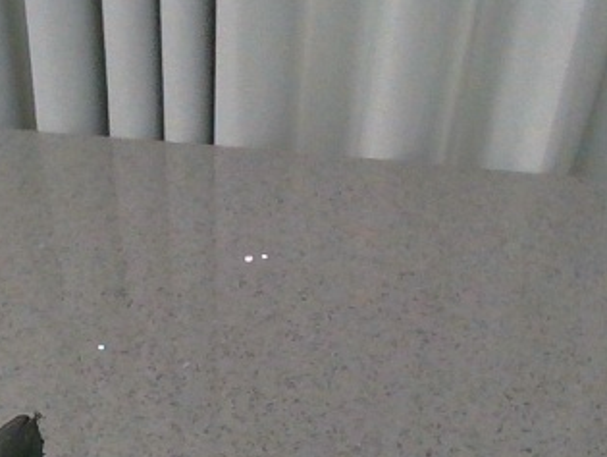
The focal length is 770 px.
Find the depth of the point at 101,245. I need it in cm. Maybe 55.6cm.
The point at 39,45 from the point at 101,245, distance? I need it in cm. About 23.5cm apart.
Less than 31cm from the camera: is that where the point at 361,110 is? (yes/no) No.
